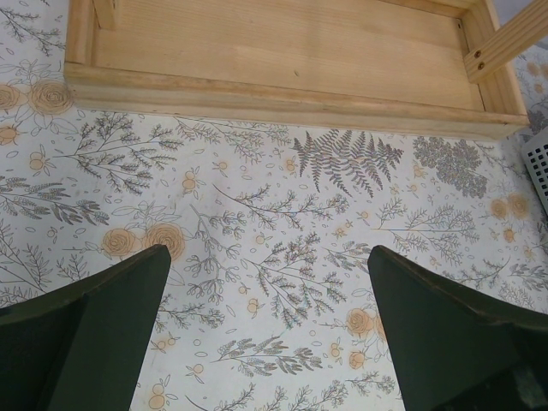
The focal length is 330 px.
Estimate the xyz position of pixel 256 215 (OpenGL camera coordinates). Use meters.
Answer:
(-0.021, -0.005, -0.357)

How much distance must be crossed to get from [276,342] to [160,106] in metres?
0.265

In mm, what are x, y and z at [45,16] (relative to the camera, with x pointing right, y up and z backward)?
(-240, 202, -342)

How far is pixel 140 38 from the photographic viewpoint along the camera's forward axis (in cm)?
36.3

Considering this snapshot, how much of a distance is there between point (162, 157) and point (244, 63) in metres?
0.155

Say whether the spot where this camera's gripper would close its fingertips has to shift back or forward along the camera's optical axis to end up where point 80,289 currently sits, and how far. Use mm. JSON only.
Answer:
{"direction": "back", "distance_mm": 58}

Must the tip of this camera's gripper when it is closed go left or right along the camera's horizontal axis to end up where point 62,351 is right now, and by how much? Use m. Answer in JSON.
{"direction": "left", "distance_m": 0.045}

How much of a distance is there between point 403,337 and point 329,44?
42.8cm

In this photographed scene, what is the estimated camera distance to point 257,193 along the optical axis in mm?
364

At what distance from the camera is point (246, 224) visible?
1.151 ft

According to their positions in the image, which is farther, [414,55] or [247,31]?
[414,55]

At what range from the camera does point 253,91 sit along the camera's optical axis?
1.105 ft

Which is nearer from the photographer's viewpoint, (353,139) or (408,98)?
(353,139)

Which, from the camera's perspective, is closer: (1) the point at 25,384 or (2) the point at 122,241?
(1) the point at 25,384

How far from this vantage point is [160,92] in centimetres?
31.5

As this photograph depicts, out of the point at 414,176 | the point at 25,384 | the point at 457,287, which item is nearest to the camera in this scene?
the point at 25,384

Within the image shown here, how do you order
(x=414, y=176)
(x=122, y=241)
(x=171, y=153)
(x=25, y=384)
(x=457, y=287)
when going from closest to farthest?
1. (x=25, y=384)
2. (x=457, y=287)
3. (x=122, y=241)
4. (x=171, y=153)
5. (x=414, y=176)

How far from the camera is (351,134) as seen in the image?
425 millimetres

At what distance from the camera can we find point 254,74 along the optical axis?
0.396 metres

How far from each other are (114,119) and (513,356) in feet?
1.202

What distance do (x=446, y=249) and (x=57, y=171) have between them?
0.447 meters

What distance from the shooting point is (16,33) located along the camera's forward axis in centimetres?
32.9

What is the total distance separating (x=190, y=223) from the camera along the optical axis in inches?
13.12

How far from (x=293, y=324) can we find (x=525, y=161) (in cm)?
44.5

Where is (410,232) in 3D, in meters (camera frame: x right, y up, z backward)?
(0.168, -0.028, -0.413)

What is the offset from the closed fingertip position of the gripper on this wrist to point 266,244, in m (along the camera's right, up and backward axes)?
(-0.006, -0.017, -0.203)

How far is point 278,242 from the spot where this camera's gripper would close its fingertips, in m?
0.208
